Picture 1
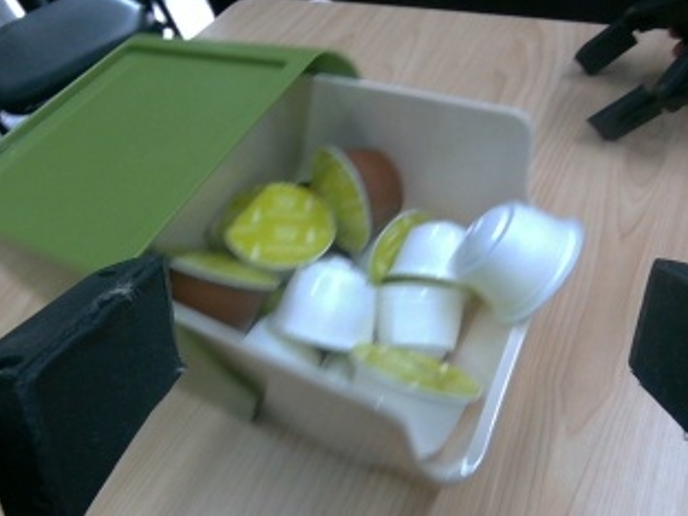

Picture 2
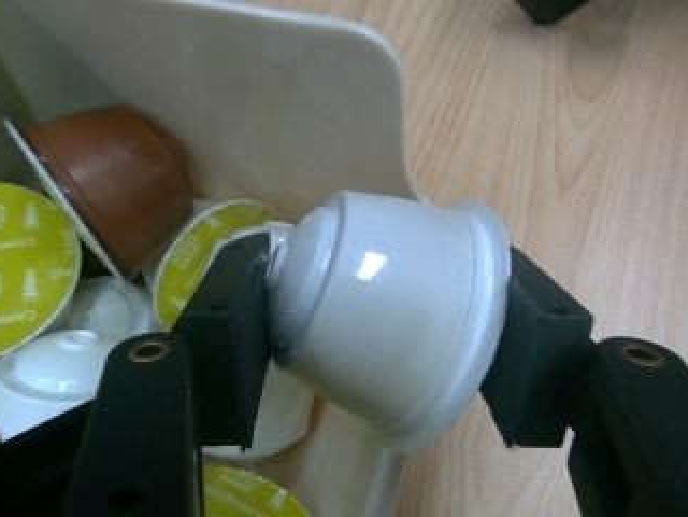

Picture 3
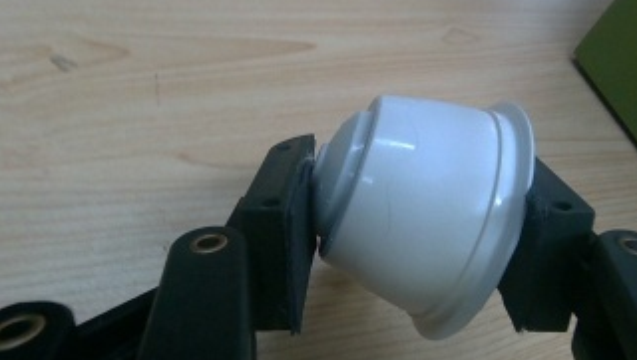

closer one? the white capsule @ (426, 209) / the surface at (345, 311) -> white capsule @ (426, 209)
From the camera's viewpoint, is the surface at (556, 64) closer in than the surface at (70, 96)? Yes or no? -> no
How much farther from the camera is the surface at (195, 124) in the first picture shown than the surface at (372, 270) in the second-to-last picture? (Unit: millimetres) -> 130
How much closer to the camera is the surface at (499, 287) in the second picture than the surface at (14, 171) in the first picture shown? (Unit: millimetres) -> 131
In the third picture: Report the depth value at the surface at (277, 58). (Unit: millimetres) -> 174
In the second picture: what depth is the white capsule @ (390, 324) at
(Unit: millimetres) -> 74
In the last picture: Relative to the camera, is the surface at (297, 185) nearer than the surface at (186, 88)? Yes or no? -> yes
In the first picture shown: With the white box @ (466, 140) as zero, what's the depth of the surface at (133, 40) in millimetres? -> 47
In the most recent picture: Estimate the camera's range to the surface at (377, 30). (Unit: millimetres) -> 192
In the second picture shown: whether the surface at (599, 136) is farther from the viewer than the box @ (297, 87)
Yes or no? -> yes
